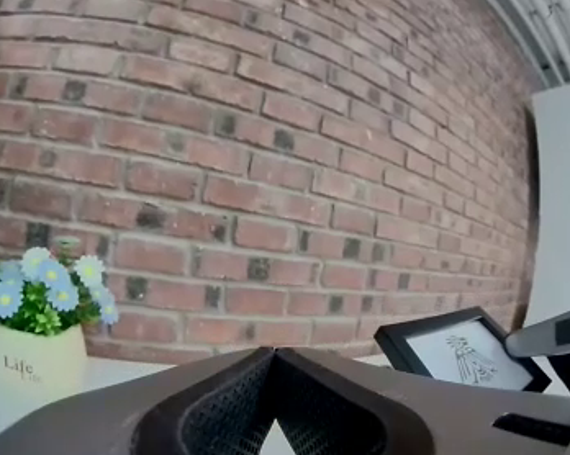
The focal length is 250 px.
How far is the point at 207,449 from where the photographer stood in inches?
2.37

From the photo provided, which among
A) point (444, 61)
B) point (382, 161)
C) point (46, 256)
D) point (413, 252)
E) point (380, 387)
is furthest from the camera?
point (444, 61)

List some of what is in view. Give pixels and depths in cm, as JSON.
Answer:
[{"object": "brick wall", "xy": [228, 136], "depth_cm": 38.7}]

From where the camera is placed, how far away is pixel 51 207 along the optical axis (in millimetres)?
279

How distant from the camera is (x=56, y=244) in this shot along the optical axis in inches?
11.19

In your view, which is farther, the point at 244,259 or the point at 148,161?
the point at 244,259

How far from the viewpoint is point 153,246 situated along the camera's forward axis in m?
0.347

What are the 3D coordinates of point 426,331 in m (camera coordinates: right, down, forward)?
(0.118, 0.085, 0.184)

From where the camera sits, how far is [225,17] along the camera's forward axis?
371mm

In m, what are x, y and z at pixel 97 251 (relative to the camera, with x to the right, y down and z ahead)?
(-0.278, 0.036, 0.312)

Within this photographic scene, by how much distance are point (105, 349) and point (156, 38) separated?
52.2 centimetres

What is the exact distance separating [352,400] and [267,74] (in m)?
0.480

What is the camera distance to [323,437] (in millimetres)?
73

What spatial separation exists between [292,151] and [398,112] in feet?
1.038

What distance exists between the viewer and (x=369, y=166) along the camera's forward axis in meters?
0.509

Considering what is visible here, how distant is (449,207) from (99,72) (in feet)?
2.781

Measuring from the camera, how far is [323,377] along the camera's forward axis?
0.262 feet

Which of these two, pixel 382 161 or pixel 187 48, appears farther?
pixel 382 161
